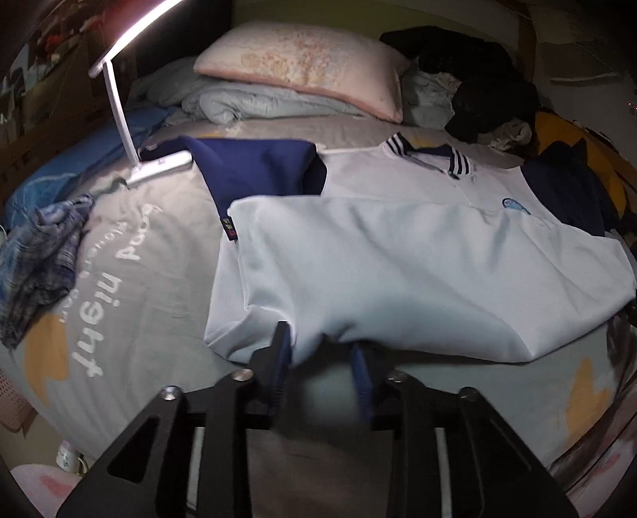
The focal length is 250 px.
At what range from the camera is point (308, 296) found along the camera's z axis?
0.121 m

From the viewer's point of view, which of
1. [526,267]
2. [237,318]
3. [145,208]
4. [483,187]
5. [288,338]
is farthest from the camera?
[483,187]

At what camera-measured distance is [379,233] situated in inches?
7.24

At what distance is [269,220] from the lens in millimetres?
154

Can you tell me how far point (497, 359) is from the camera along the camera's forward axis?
12.0cm

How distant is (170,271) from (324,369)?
0.148 meters

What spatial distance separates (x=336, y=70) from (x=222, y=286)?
68.3cm

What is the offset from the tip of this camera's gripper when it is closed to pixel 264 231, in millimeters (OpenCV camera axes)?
(-33, -56, 20)

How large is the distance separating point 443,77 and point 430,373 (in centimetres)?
100.8

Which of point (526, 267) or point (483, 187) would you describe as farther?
point (483, 187)

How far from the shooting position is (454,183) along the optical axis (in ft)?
1.040

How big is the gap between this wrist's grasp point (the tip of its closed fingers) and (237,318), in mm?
47

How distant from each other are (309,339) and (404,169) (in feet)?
1.069

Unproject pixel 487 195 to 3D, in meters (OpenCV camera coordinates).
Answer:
(0.260, -0.107, 0.296)

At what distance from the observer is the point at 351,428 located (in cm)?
10.6

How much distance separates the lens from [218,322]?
13.6 cm

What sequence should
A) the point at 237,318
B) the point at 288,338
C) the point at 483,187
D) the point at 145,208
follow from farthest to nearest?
1. the point at 483,187
2. the point at 145,208
3. the point at 237,318
4. the point at 288,338

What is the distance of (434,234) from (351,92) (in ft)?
1.904

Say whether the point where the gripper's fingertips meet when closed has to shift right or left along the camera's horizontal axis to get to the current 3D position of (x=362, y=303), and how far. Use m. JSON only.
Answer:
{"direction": "right", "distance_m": 0.022}

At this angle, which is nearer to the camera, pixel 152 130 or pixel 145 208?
pixel 145 208

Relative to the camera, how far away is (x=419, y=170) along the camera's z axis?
343 mm

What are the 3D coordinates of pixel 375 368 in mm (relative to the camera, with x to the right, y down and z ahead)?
(23, 40, 87)

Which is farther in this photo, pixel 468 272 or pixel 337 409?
pixel 468 272

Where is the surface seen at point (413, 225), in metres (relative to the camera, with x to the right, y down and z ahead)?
(0.083, -0.035, 0.197)

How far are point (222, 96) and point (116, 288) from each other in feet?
2.175

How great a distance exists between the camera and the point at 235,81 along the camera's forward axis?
0.570 metres

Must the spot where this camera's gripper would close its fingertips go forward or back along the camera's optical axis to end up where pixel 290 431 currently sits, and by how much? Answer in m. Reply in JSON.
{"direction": "back", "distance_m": 0.025}
